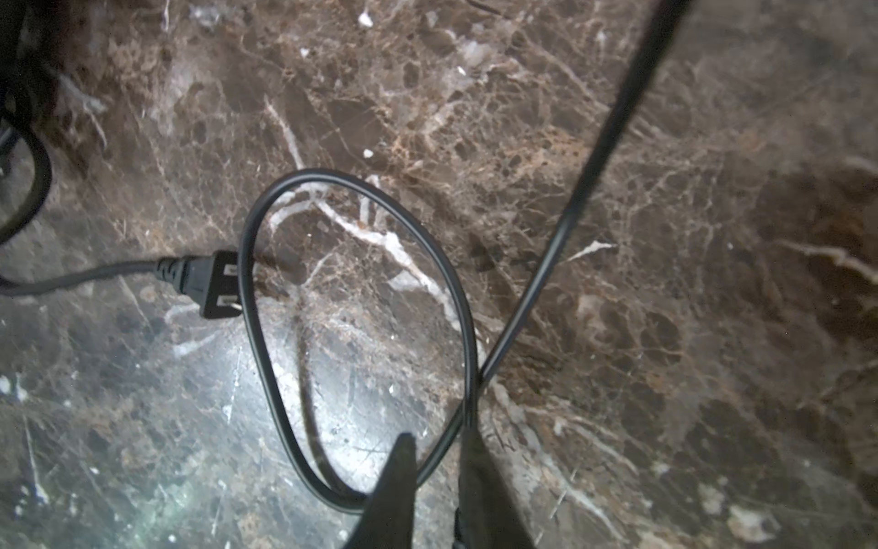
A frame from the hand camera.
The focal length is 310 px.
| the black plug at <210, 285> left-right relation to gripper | Left |
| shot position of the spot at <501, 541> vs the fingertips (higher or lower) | Lower |
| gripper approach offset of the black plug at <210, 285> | 2 in |
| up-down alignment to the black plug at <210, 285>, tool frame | Up 1 in |
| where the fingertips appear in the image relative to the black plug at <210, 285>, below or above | Below |
